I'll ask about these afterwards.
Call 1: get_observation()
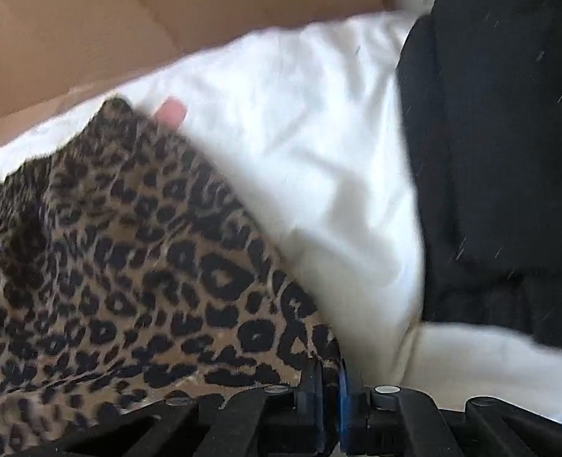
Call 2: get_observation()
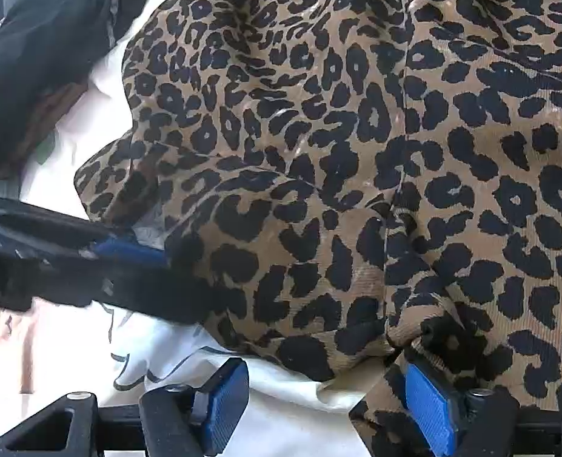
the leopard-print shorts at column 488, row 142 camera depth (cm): 19
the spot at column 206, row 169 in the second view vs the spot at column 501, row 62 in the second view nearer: spot at column 501, row 62 in the second view
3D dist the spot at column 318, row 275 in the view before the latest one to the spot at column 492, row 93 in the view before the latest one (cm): 14
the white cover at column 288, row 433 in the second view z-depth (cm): 20
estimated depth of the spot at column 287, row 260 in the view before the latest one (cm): 26
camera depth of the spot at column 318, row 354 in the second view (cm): 20
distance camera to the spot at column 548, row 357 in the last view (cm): 15
